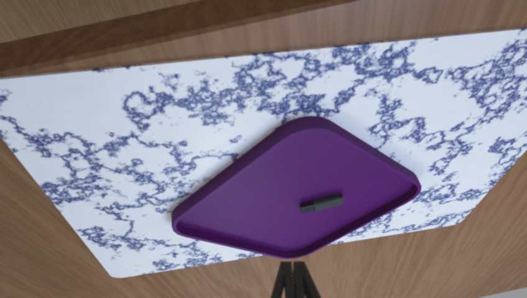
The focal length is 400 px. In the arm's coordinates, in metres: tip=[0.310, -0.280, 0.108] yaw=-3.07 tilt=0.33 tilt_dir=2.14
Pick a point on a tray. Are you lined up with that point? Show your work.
Tray: at (290, 182)
Going straight down, the gripper lands at: (240, 36)
Error right in the picture ≈ 0.034 m
Error up in the picture ≈ -0.145 m
Picture right, in the arm's axes = (cos(yaw), sin(yaw)) = (cos(-3.07), sin(-3.07)) = (-0.997, -0.072)
Picture up, in the arm's axes = (-sin(yaw), cos(yaw)) = (0.072, -0.997)
Move = error right × picture right + error up × picture up = 0.034 × (-0.997, -0.072) + (-0.145) × (0.072, -0.997) = (-0.044, 0.142) m
Goal = tip + move = (0.310, -0.280) + (-0.044, 0.142) = (0.266, -0.138) m
Length of the move = √((-0.044)² + 0.142²) = 0.149 m
Lined up (within 0.02 m)? 0.149 ≥ 0.02, so no
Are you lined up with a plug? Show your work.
Plug: at (322, 203)
Going straight down, the gripper lands at: (240, 36)
Error right in the picture ≈ 0.062 m
Error up in the picture ≈ -0.176 m
Picture right, in the arm's axes = (cos(yaw), sin(yaw)) = (cos(-3.07), sin(-3.07)) = (-0.997, -0.072)
Picture up, in the arm's axes = (-sin(yaw), cos(yaw)) = (0.072, -0.997)
Move = error right × picture right + error up × picture up = 0.062 × (-0.997, -0.072) + (-0.176) × (0.072, -0.997) = (-0.074, 0.171) m
Goal = tip + move = (0.310, -0.280) + (-0.074, 0.171) = (0.236, -0.109) m
Length of the move = √((-0.074)² + 0.171²) = 0.186 m
Lined up (within 0.02 m)? 0.186 ≥ 0.02, so no
